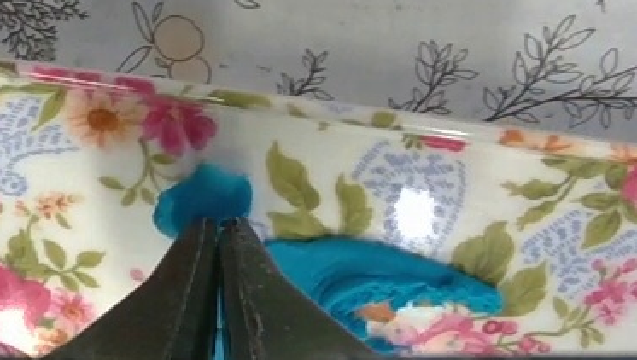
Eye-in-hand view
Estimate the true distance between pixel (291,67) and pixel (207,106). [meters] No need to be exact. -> Between pixel (291,67) and pixel (207,106), the distance is 0.02 m.
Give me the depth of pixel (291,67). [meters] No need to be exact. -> Pixel (291,67) sits 0.15 m from the camera.
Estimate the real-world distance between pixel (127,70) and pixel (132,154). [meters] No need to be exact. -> The 3D distance between pixel (127,70) and pixel (132,154) comes to 0.02 m.
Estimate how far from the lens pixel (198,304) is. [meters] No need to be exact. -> The photo places pixel (198,304) at a depth of 0.11 m.
